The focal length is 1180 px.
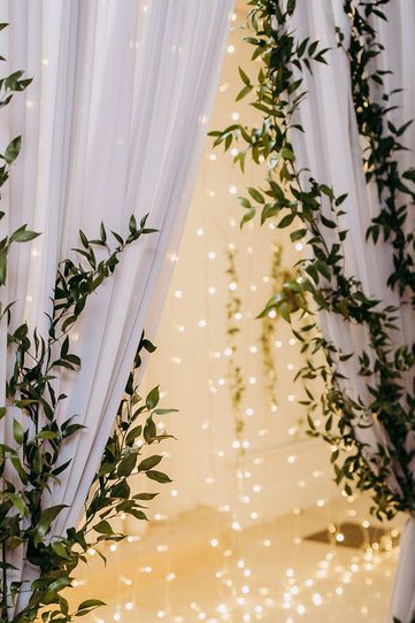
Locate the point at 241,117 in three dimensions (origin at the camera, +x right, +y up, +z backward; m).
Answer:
(0.16, 0.93, -5.83)

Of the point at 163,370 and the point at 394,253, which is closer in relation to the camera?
the point at 394,253

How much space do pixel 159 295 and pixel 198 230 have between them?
10.1ft

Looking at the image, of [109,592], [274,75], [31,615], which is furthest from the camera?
[109,592]

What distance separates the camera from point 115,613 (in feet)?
15.4

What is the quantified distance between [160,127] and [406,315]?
1.27 metres

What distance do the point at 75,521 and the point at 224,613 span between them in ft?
8.31

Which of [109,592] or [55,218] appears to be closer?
[55,218]

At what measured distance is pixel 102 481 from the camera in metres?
2.39

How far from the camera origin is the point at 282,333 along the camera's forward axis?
19.9 feet

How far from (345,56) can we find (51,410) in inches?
58.2

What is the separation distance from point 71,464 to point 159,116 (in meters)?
0.76

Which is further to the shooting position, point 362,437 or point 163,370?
point 163,370

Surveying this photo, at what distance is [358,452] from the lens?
352 cm

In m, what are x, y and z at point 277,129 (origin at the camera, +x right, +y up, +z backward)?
(0.18, 0.47, -3.12)

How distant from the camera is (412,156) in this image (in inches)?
138

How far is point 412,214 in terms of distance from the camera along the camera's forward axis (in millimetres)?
3554

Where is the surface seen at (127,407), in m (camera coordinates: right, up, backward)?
(-0.17, -0.21, -2.51)

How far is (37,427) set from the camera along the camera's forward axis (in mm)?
2265

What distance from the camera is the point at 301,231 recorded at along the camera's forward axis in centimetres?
325

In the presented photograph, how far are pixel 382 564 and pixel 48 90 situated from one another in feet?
11.8

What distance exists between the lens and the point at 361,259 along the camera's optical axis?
3309mm

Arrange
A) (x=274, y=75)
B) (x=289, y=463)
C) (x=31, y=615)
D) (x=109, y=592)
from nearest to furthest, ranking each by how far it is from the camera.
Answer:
(x=31, y=615) < (x=274, y=75) < (x=109, y=592) < (x=289, y=463)
